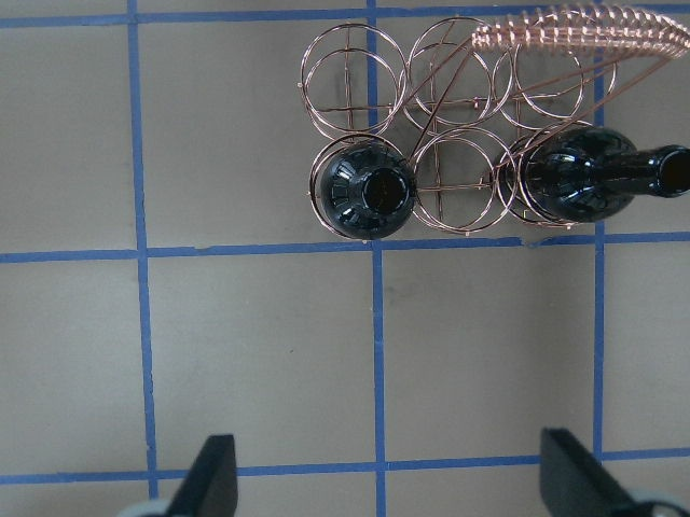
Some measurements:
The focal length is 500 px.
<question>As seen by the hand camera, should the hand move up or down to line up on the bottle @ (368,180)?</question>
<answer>up</answer>
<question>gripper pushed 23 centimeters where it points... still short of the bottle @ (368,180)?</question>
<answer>no</answer>
